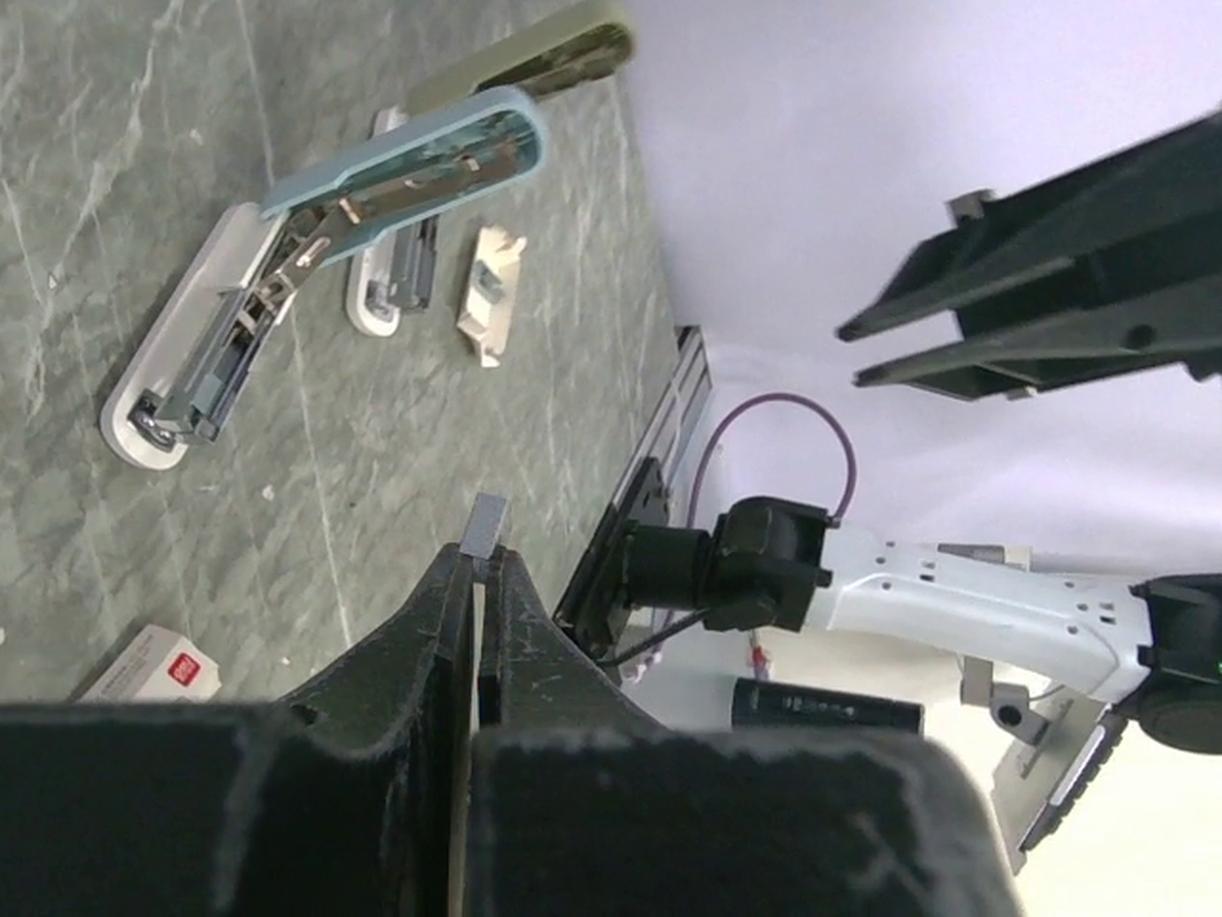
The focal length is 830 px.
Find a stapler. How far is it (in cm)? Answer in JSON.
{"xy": [468, 148], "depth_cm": 27.2}
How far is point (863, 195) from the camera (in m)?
0.683
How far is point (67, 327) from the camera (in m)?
0.248
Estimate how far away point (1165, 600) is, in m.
0.495
